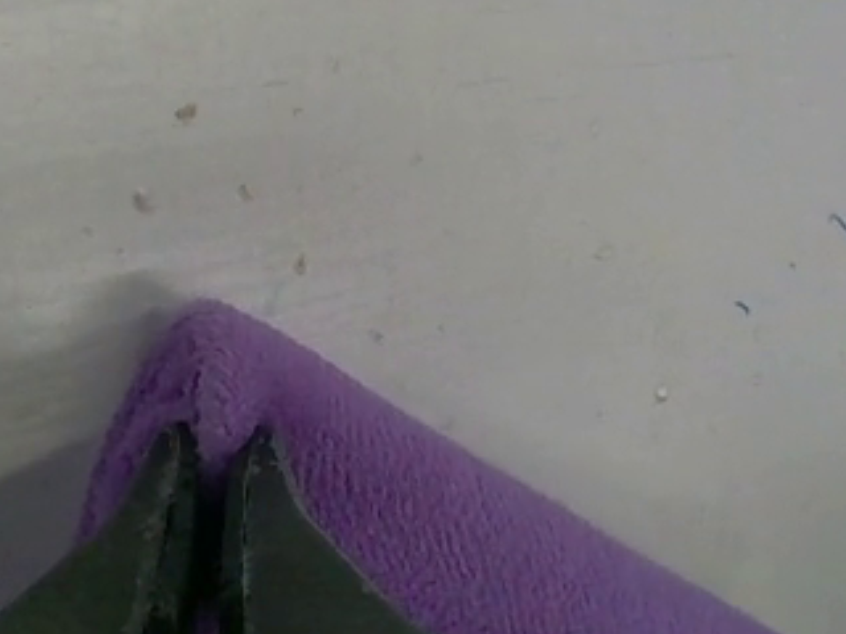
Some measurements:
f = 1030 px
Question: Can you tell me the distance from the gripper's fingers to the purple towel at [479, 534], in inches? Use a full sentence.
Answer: The purple towel at [479, 534] is located 1.8 in from the end effector's fingertips.

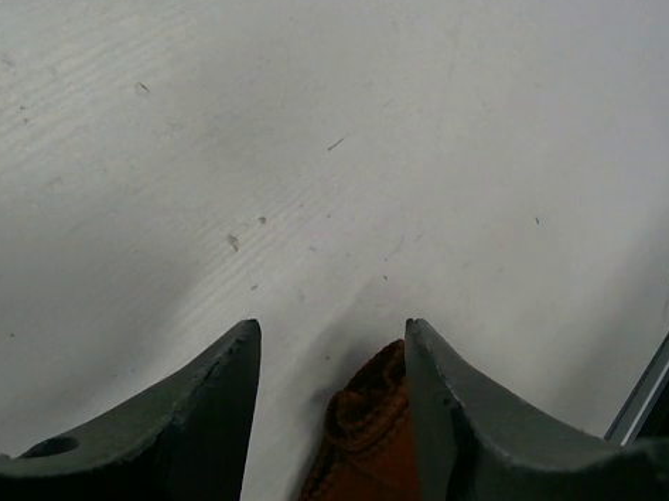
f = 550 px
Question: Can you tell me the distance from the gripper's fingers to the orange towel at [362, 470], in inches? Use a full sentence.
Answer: The orange towel at [362, 470] is located 4.5 in from the end effector's fingertips.

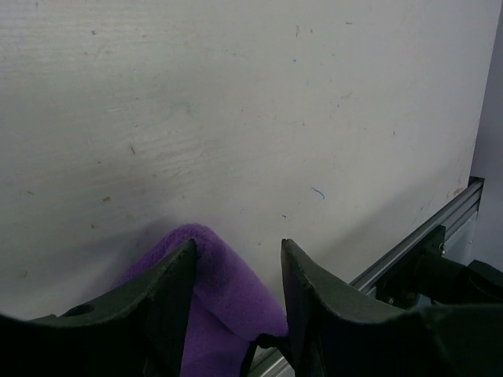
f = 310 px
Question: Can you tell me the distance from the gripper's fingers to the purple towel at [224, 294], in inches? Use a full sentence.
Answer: The purple towel at [224, 294] is located 2.3 in from the end effector's fingertips.

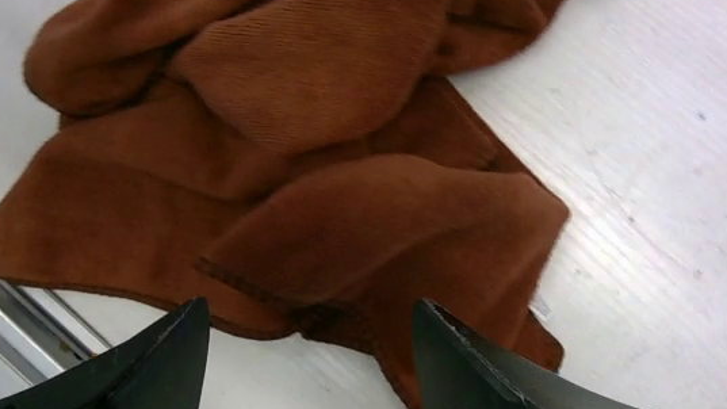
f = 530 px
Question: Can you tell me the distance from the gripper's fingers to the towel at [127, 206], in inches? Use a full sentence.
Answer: The towel at [127, 206] is located 5.2 in from the end effector's fingertips.

